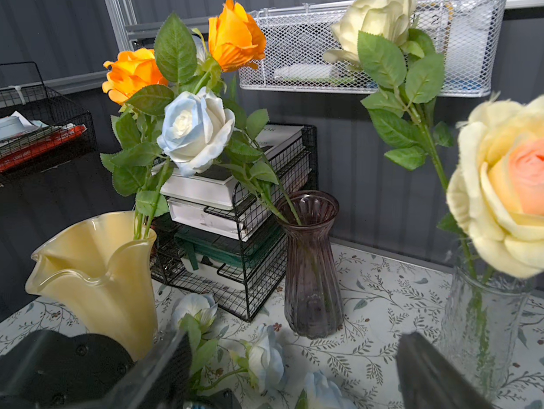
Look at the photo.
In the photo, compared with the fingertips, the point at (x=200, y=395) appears lower.
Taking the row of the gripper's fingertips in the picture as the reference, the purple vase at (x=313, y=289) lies above it.
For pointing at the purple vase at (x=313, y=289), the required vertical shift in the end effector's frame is down.
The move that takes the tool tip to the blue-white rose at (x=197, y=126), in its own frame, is 3.8in left, 0.2in up and 8.2in forward.
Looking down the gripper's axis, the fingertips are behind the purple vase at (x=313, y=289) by 10.3in.
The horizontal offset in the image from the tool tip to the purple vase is 0.9in right.
